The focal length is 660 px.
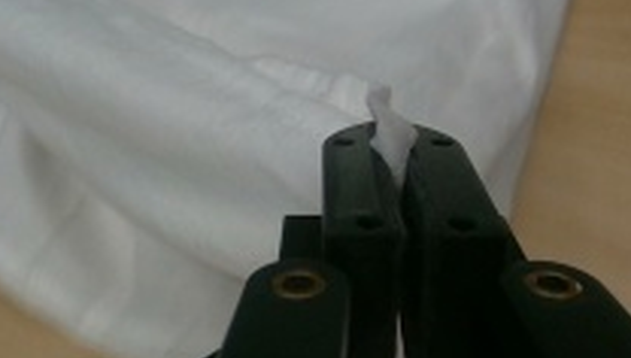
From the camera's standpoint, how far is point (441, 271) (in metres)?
0.08

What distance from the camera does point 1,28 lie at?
9.52 inches

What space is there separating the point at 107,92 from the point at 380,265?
0.16 metres

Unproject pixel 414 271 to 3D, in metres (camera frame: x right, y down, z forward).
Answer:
(0.013, 0.012, 0.085)

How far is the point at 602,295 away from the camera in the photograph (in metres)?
0.07

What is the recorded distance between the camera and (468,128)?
0.698ft

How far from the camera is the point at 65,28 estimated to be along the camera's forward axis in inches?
9.33

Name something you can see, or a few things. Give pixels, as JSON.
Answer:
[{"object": "garment", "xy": [134, 16]}]

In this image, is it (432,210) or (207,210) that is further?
(207,210)

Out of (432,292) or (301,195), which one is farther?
(301,195)

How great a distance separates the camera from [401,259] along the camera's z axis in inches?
3.37

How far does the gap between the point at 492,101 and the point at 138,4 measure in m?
0.15

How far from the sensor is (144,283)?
204mm

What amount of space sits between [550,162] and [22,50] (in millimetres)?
187

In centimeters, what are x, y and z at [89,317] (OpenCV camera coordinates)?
(-6.7, 4.1, 19.6)

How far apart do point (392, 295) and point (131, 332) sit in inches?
5.15

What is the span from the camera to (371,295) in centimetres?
8.3
